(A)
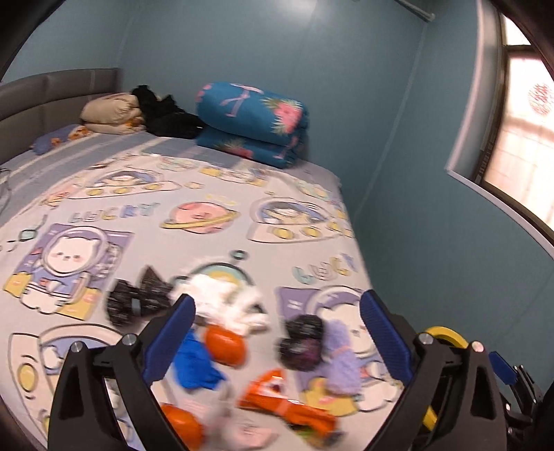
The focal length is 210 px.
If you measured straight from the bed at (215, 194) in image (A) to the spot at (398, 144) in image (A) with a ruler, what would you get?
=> 132.3 centimetres.
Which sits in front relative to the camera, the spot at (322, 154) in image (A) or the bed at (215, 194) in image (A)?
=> The bed at (215, 194) in image (A).
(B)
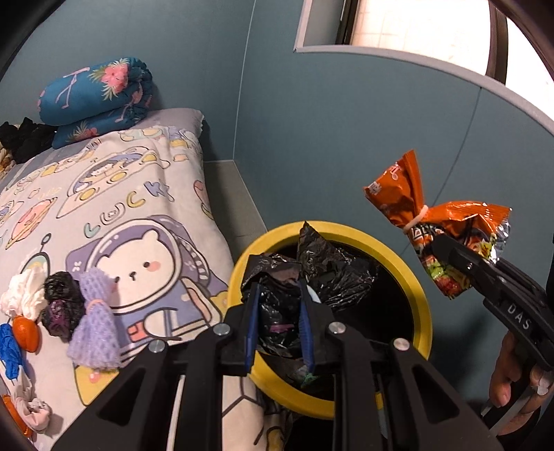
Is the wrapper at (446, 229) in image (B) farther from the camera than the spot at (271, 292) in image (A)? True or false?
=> False.
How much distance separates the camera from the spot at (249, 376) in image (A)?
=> 23.7 centimetres.
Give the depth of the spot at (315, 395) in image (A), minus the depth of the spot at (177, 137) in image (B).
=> -45.0 centimetres.
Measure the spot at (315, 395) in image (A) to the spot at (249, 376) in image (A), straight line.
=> 9.5 centimetres.
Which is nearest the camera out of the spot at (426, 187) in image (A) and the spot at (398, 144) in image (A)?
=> The spot at (426, 187) in image (A).
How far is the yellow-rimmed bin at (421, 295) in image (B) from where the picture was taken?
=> 24.8 centimetres.
